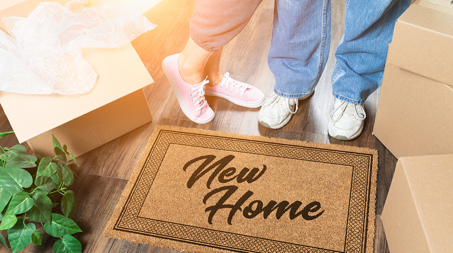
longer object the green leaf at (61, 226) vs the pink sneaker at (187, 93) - the pink sneaker
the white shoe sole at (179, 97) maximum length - 24 centimetres
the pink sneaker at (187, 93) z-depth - 134 centimetres
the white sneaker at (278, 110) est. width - 11 centimetres
